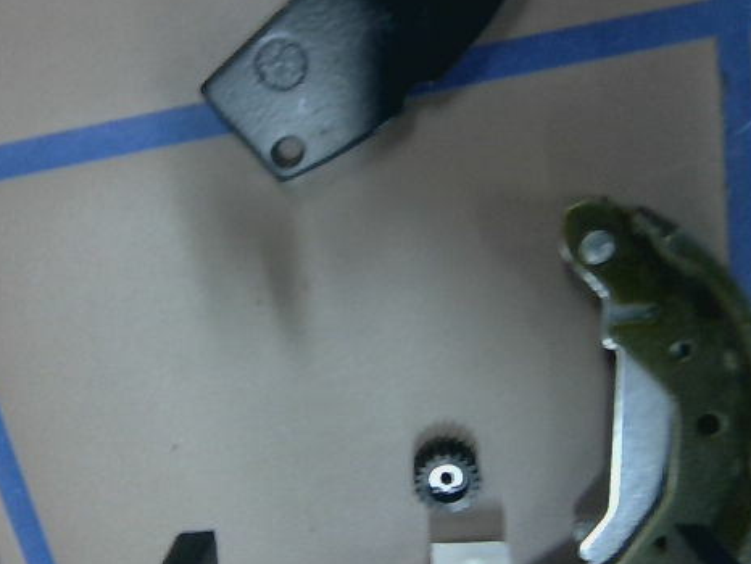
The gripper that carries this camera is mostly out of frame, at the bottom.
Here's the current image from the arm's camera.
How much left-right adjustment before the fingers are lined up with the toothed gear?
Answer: 0.3 inches to the right
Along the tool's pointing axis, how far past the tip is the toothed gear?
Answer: 2.9 inches
